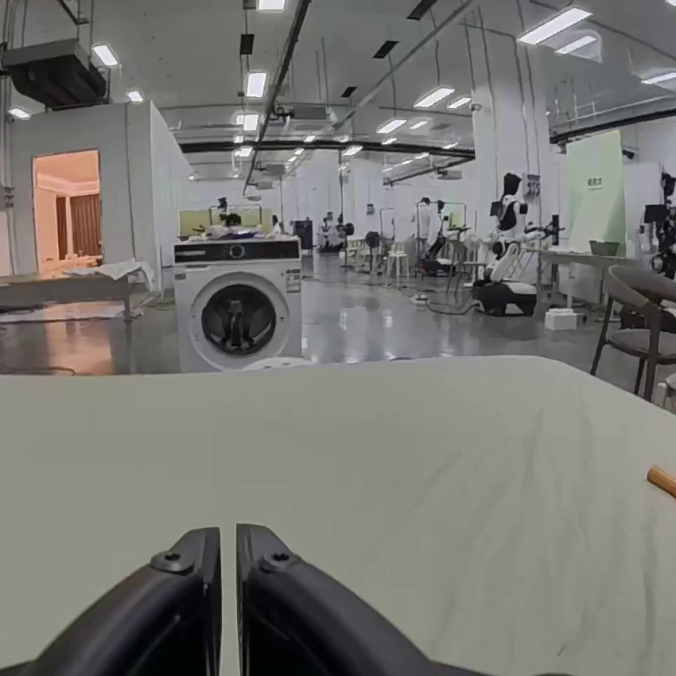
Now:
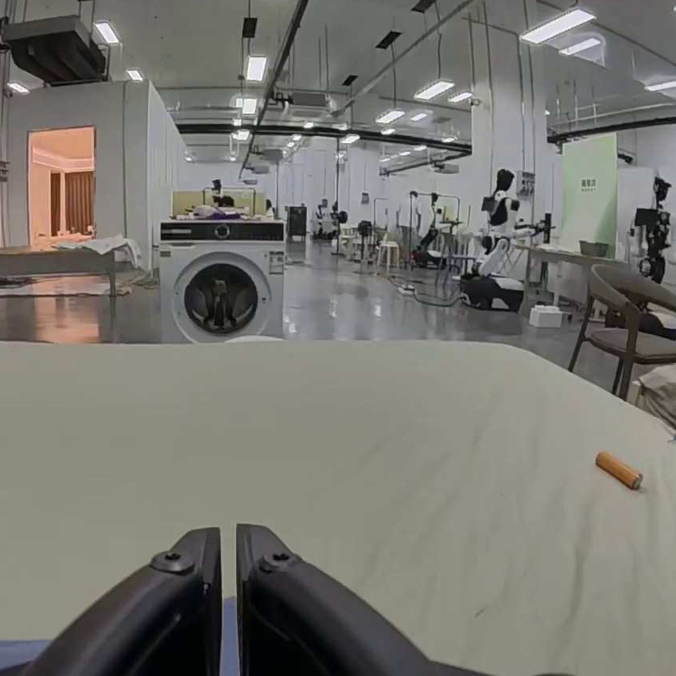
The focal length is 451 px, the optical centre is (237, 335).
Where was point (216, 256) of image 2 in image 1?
[232, 277]
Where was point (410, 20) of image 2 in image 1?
[406, 28]
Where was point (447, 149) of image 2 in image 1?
[449, 156]
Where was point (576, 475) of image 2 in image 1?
[631, 493]
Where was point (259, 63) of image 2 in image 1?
[259, 79]
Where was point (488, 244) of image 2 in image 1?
[498, 249]
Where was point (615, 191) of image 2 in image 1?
[621, 188]
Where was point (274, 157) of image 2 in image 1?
[277, 172]
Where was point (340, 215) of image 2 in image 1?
[347, 227]
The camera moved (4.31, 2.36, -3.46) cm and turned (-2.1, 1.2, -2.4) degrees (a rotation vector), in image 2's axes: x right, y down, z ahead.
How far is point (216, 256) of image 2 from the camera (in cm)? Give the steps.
Same point in image 1: (232, 277)
Lens distortion: small
With the camera's turn undone = (232, 277) rotated by (2.1, -1.2, 2.4) degrees = (225, 260)
Shift in x = 225 − 216 = 9 px, too small to triangulate
Estimated depth ≈ 207.0 cm
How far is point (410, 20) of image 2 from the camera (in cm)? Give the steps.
Same point in image 1: (406, 28)
Lens distortion: too large to triangulate
Estimated depth ≈ 716.4 cm
